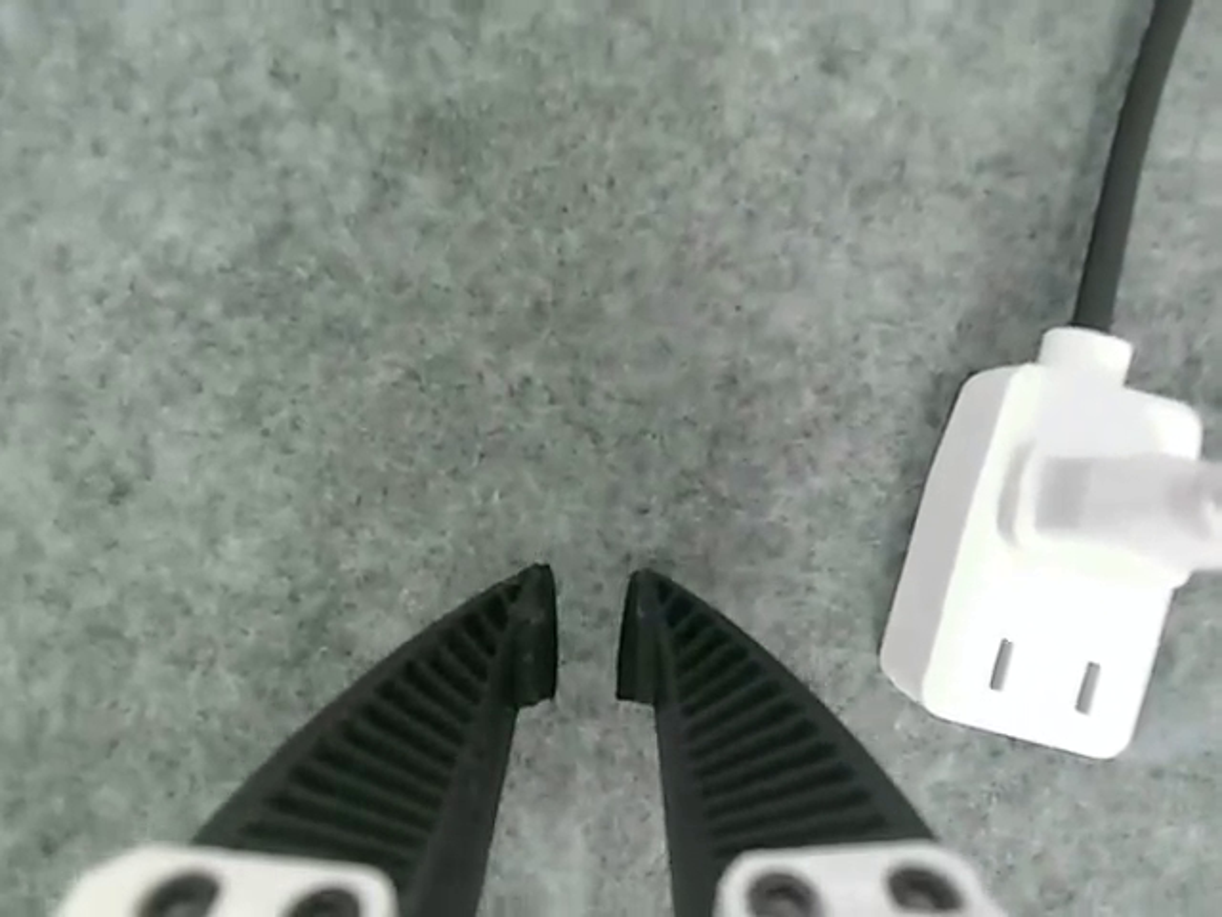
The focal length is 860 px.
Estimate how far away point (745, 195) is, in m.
0.13
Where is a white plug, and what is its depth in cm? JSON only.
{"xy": [1072, 505], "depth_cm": 10.7}
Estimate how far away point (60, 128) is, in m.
0.13
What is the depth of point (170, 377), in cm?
13.3
